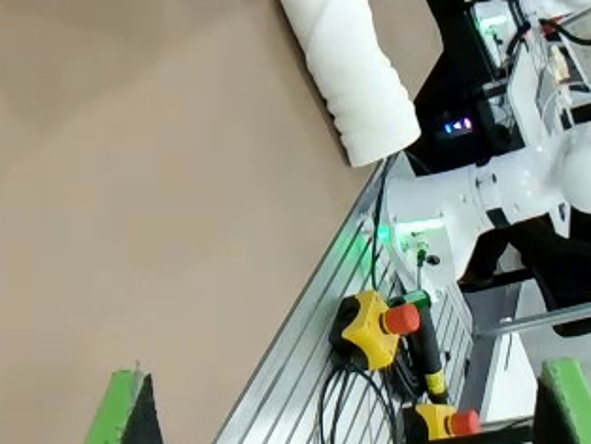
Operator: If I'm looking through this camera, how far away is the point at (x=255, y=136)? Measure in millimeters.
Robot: 578 mm
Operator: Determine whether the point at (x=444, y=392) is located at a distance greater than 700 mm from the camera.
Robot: yes
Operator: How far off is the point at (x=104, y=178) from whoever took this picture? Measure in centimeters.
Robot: 42 cm
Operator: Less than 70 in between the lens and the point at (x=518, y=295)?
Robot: no
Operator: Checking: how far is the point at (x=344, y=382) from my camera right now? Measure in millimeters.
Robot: 860 mm
